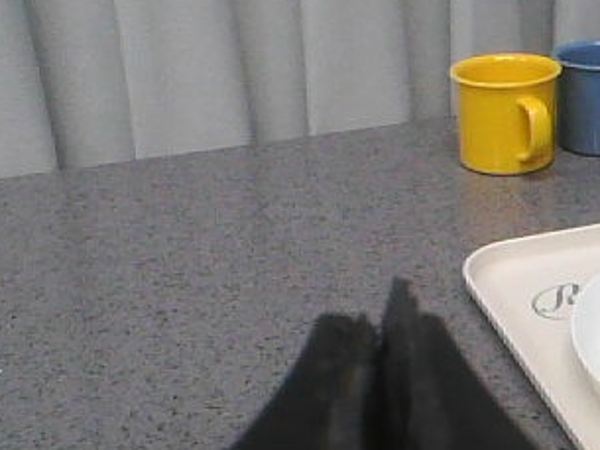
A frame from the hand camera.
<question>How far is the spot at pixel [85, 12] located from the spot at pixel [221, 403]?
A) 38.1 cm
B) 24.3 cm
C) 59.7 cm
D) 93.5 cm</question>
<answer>A)</answer>
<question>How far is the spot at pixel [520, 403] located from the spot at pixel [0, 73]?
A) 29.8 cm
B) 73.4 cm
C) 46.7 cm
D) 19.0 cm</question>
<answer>C)</answer>
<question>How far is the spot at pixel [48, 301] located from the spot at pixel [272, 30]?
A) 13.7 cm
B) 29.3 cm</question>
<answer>B)</answer>
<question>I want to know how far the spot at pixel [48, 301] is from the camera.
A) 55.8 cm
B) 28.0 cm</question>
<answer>A)</answer>
